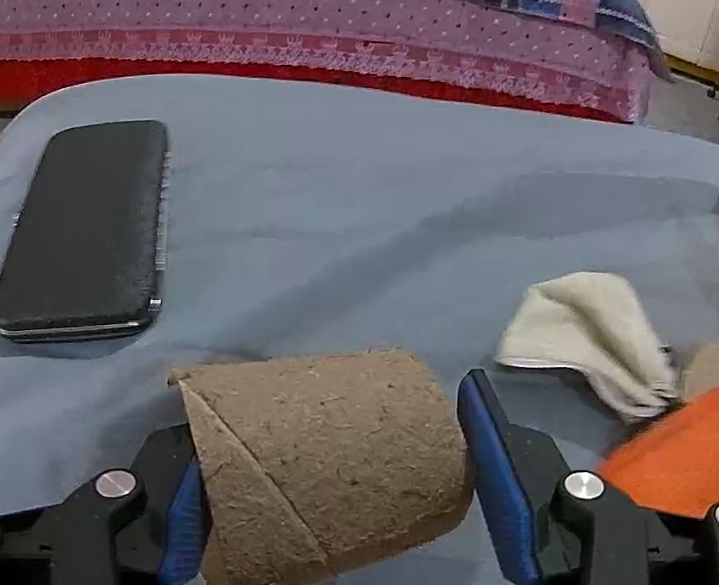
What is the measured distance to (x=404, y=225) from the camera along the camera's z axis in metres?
0.26

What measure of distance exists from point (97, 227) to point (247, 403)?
0.18 metres

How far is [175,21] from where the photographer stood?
100.0cm

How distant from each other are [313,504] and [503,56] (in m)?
1.14

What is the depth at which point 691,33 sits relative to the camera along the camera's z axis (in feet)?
6.99

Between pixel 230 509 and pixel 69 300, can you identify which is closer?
pixel 230 509

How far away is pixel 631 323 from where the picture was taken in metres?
0.22

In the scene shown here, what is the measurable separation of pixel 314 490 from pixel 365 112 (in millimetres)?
314

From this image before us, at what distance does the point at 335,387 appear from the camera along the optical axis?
0.10m

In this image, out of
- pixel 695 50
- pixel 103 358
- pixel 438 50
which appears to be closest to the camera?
pixel 103 358

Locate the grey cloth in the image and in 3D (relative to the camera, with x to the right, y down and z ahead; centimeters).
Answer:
(349, 190), at (-0.6, -5.6, 28.6)

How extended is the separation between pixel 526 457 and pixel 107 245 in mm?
210

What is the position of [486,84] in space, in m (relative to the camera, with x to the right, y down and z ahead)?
(0.286, -0.459, 1.088)

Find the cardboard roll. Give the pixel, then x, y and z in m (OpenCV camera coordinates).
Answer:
(327, 468), at (-0.006, 0.032, 0.092)

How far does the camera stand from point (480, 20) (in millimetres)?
986

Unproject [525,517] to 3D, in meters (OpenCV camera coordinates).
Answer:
(0.025, 0.034, 0.073)

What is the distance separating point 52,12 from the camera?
3.134 ft

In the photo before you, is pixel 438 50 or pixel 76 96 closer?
pixel 76 96

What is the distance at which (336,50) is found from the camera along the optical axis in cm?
105.3

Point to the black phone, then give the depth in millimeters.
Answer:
[88,233], 231 millimeters
